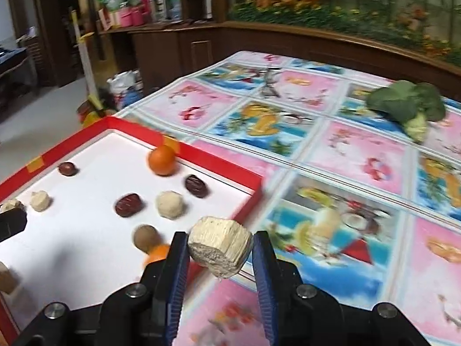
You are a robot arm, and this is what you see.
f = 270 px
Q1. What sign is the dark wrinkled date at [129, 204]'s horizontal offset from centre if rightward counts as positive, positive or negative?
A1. Negative.

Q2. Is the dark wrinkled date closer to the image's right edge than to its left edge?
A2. No.

